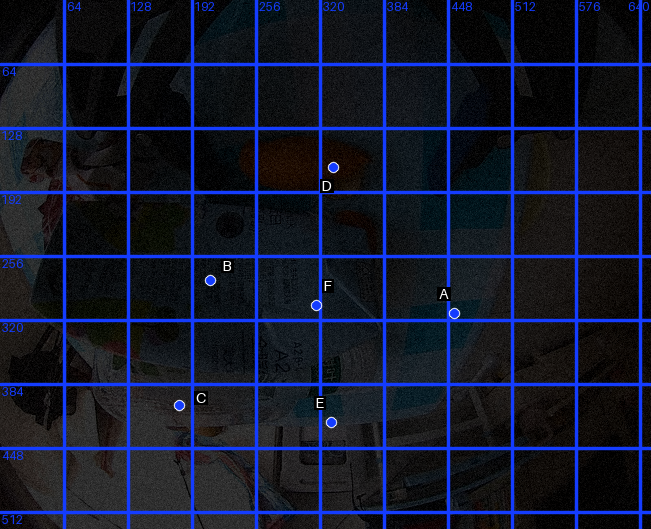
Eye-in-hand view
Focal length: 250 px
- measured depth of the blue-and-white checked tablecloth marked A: 16.4 cm.
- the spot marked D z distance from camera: 9.2 cm.
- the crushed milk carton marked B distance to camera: 7.4 cm.
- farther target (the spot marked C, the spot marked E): The spot marked E.
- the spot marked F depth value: 8.1 cm.
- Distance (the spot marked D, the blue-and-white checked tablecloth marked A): 13.7 cm.
